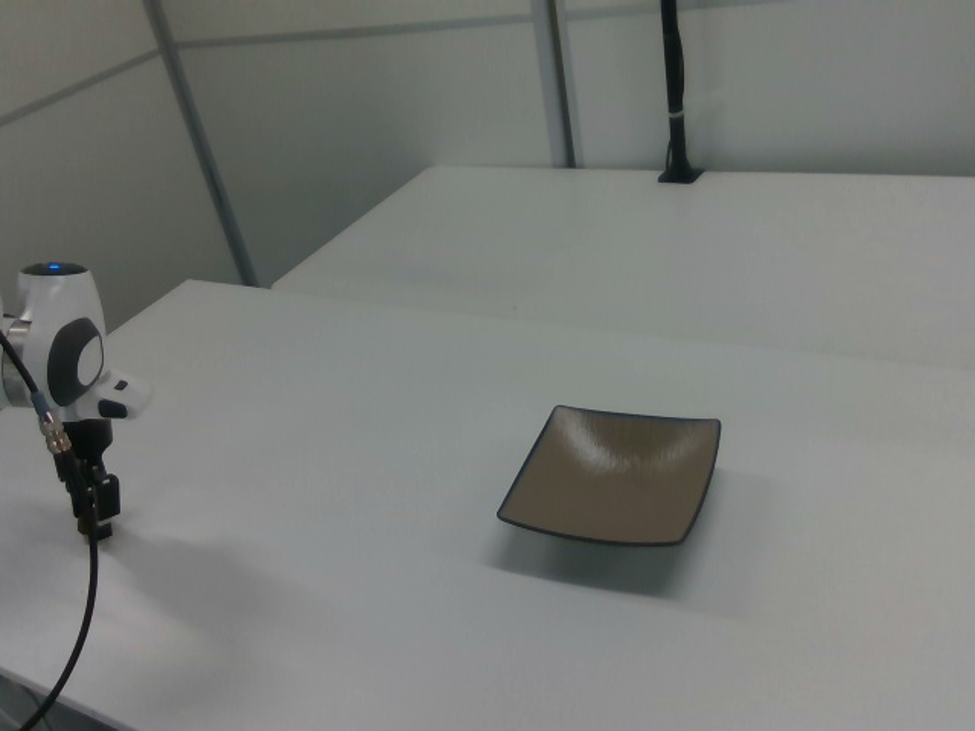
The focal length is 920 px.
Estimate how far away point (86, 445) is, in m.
1.109
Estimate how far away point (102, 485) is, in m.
1.108
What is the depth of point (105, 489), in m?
1.114
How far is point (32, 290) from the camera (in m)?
1.001
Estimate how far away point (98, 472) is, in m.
1.122
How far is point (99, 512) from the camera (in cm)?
112.3
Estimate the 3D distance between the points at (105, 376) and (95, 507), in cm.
17.1
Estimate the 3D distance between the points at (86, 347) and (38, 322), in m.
0.053
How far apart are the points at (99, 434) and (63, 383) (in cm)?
16.4
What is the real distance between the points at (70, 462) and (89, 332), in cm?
22.6
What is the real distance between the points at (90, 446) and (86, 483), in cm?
5.5
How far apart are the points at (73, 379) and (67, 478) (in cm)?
25.0
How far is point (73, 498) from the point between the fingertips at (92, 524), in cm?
4.2
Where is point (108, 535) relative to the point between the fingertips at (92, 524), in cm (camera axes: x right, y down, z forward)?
3.3, 0.9, -2.8
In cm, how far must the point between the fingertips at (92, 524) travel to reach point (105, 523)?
5.1
